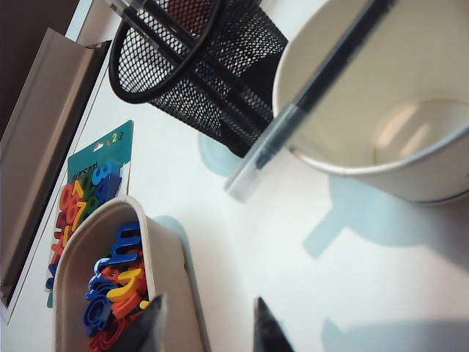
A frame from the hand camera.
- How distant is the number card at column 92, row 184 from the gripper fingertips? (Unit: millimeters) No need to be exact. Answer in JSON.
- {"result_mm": 292}
